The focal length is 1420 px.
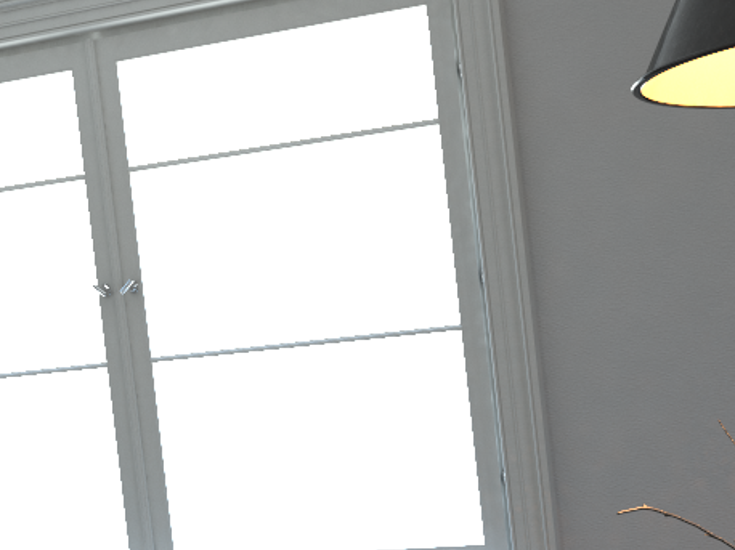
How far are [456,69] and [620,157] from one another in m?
0.53

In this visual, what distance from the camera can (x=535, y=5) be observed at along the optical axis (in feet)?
12.2

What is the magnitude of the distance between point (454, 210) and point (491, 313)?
1.00 feet

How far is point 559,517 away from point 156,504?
125 centimetres

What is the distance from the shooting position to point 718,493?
3526mm

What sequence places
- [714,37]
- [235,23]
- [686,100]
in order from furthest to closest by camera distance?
[235,23] > [686,100] > [714,37]

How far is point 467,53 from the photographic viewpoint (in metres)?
3.78

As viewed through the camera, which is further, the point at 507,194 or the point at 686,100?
the point at 507,194

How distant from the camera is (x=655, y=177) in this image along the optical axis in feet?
11.8

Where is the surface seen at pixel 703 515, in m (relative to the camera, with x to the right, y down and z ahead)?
(0.86, 0.61, 3.54)

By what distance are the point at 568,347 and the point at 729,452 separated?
0.50 m

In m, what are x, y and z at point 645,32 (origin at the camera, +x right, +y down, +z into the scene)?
(0.71, -0.61, 3.60)

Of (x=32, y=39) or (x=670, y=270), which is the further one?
(x=32, y=39)

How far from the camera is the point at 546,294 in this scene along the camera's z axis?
3712 mm

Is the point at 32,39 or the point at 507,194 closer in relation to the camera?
the point at 507,194

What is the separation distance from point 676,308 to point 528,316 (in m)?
0.39

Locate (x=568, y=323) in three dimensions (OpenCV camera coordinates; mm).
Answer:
(526, 125, 3688)

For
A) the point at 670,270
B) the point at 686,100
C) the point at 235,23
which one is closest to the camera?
the point at 686,100

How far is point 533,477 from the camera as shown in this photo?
3.71m

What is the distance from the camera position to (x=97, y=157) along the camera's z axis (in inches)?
170

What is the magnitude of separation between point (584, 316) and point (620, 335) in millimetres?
107

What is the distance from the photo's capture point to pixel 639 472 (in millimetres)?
3610

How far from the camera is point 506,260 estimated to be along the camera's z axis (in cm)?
374
